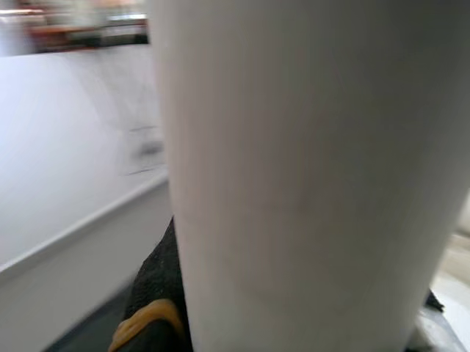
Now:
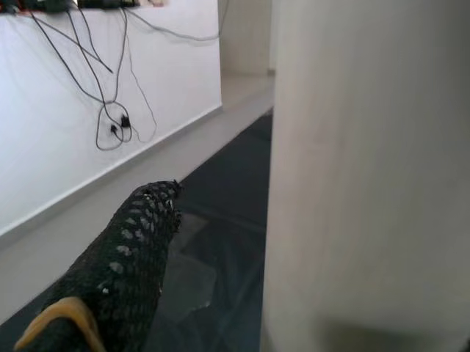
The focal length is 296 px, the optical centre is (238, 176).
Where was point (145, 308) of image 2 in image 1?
on the gripper
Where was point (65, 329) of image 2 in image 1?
on the gripper
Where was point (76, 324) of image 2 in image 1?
on the gripper
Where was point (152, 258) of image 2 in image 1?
on the gripper
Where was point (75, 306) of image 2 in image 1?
on the gripper
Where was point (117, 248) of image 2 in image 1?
on the gripper
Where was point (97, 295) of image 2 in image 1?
on the gripper
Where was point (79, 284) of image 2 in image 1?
on the gripper
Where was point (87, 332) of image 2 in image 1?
on the gripper
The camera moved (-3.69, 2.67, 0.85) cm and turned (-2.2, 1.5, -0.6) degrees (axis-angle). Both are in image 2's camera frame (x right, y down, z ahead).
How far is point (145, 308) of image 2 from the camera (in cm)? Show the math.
Match in image 1: it moves with the camera, so can't triangulate
Depth ≈ 6.5 cm
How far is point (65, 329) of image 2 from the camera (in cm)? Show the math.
Match in image 1: it moves with the camera, so can't triangulate
Depth ≈ 5.5 cm
